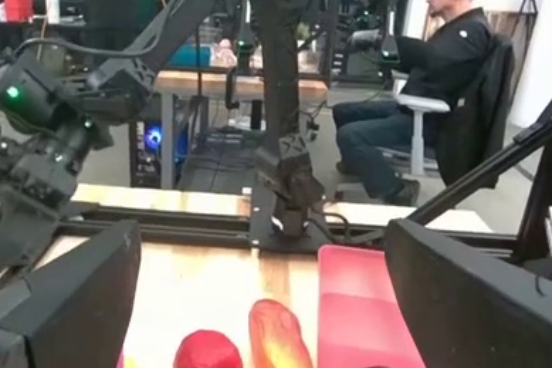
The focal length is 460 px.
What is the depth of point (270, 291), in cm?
61.9
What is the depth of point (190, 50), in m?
2.008
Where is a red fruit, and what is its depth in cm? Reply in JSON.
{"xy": [207, 364], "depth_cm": 42.5}
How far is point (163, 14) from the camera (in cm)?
55.1
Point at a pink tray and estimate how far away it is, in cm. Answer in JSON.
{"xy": [362, 331], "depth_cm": 54.9}
